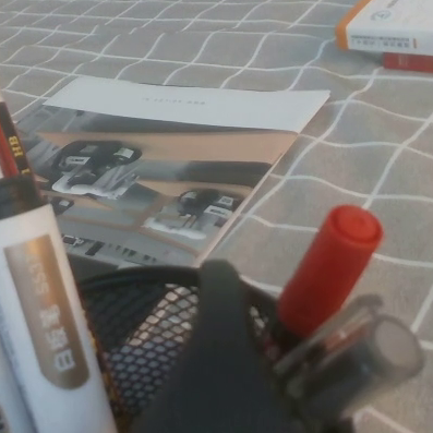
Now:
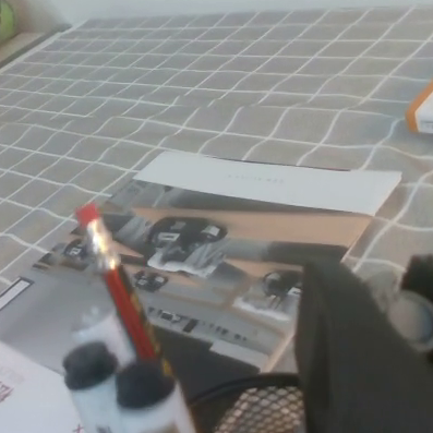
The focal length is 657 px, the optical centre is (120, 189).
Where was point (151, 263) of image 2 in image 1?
[55, 187]
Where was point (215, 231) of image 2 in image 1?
[128, 154]
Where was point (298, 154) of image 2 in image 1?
[221, 77]
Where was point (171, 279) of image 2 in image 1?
[77, 203]
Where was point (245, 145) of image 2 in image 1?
[166, 70]
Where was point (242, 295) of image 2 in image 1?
[154, 215]
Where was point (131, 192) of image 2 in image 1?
[39, 118]
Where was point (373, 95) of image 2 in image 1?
[302, 20]
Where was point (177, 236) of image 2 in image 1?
[86, 159]
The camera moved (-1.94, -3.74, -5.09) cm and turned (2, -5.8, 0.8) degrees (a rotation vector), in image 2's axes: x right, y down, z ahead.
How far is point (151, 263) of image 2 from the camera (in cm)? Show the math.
Match in image 1: (55, 187)
Lens distortion: small
With the camera's turn undone = (55, 187) rotated by (-2, 5.8, -0.8) degrees = (122, 210)
Parallax in y = 210 - 263 = -53 px
Pixels from centre = 210 - 189 = 21 px
Depth = (focal length * move down - pixels from centre * move ahead) / parallax = (657 * (-3.74) - 21 * (-5.09)) / (-53) = (-2457.18 - (-106.89)) / (-53) = -2350.29 / (-53) = 44.3 cm
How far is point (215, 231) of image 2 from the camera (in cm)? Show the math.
Match in image 1: (128, 154)
Lens distortion: small
With the camera's turn undone = (128, 154) rotated by (-2, 5.8, -0.8) degrees = (194, 176)
Parallax in y = 176 - 231 = -55 px
Pixels from centre = 176 - 189 = -13 px
Depth = (focal length * move down - pixels from centre * move ahead) / parallax = (657 * (-3.74) - (-13) * (-5.09)) / (-55) = (-2457.18 - 66.17) / (-55) = -2523.35 / (-55) = 45.9 cm
